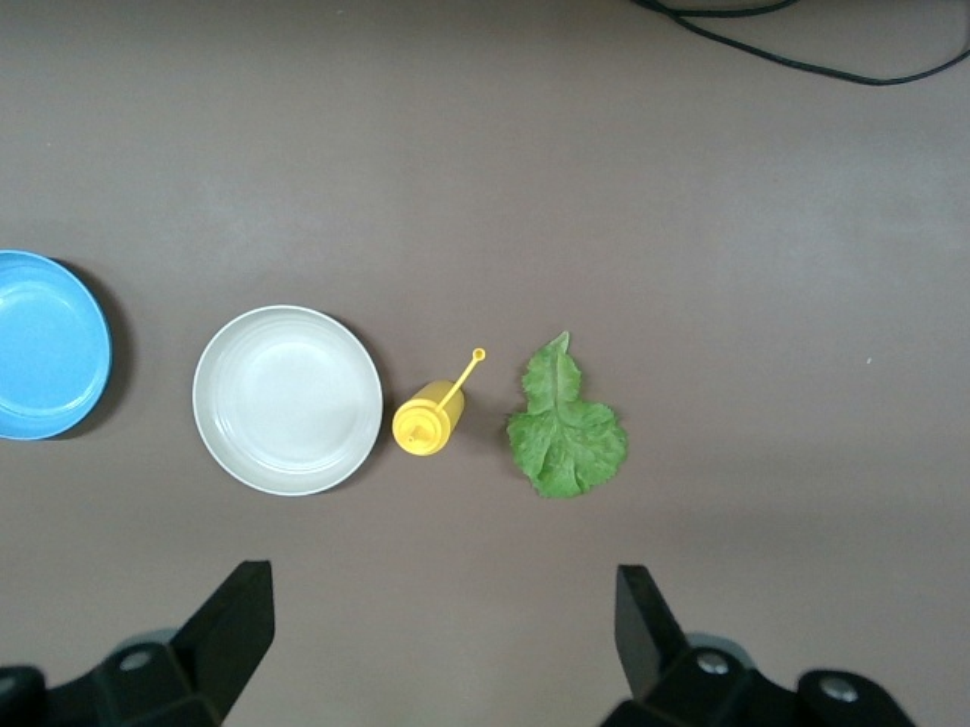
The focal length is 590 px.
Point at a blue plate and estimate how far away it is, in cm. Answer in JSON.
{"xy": [55, 340], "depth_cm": 61.7}
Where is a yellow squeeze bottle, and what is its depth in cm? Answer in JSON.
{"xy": [426, 420], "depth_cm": 46.5}
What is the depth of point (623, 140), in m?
0.584
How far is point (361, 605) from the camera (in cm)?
64.5
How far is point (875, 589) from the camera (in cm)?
62.0
